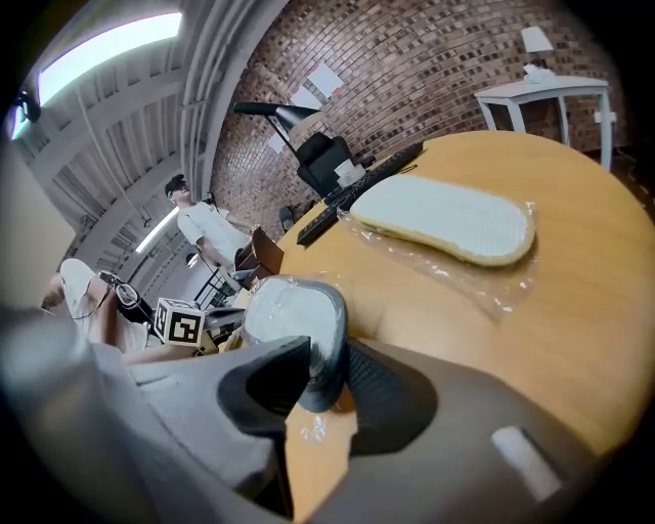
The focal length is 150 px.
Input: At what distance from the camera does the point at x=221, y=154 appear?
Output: Its depth is about 76.5 inches.
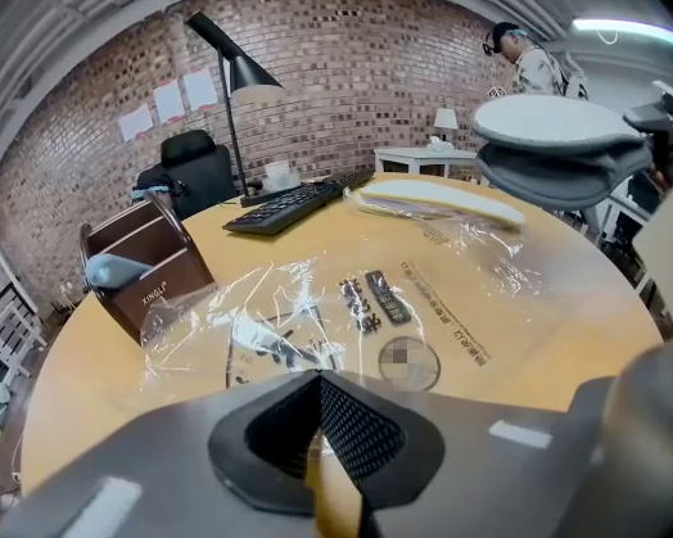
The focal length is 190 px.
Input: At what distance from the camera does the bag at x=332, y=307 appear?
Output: Its depth is about 6.0 inches.
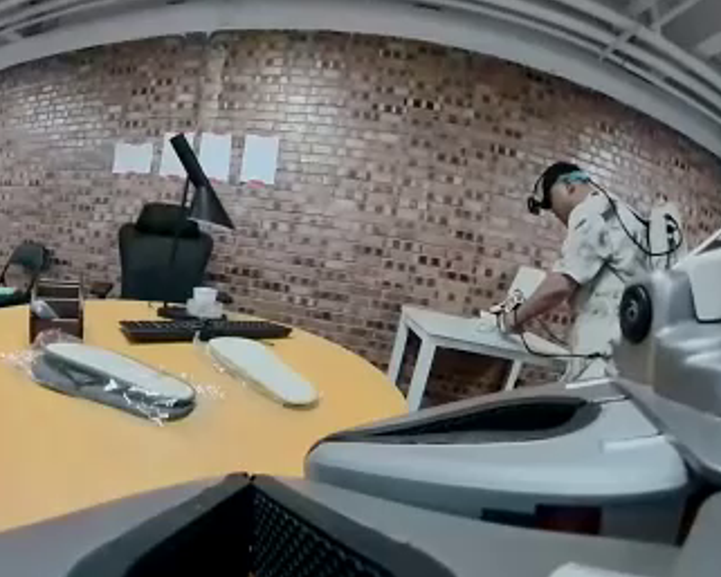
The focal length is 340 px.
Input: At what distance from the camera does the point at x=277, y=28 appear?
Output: Its depth is about 72.5 inches.
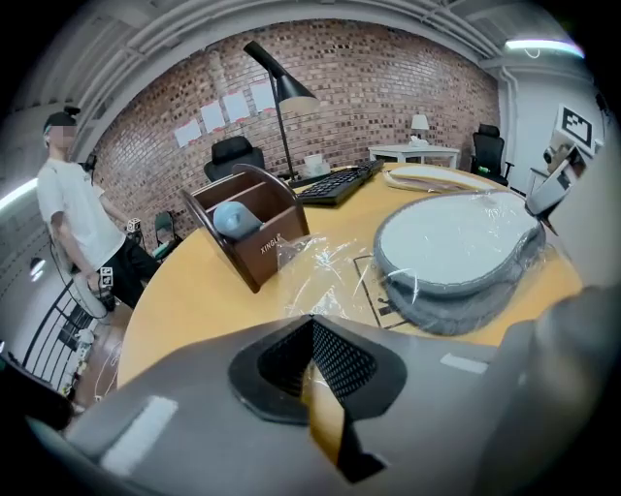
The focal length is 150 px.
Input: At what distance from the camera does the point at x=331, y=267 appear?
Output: Its depth is about 6.1 inches.
